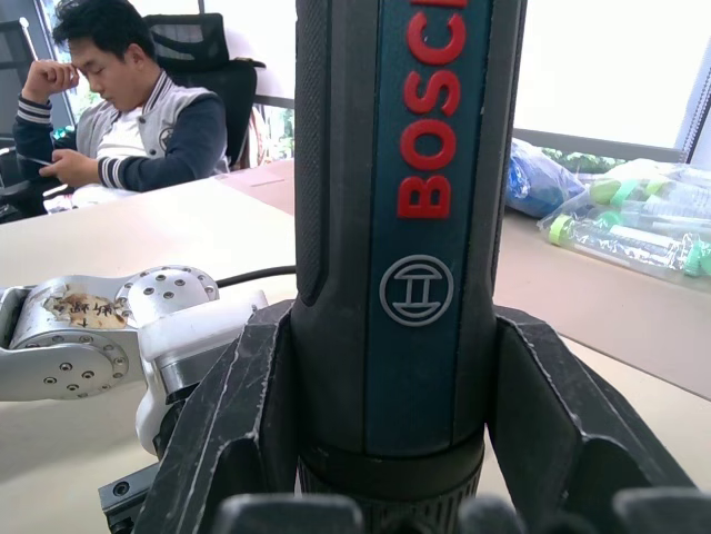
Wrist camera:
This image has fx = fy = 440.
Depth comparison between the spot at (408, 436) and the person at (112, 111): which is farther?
The person at (112, 111) is farther.

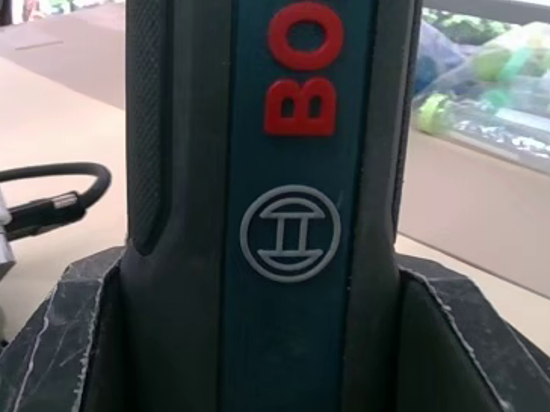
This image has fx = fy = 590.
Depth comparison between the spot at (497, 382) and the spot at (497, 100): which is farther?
The spot at (497, 100) is farther.

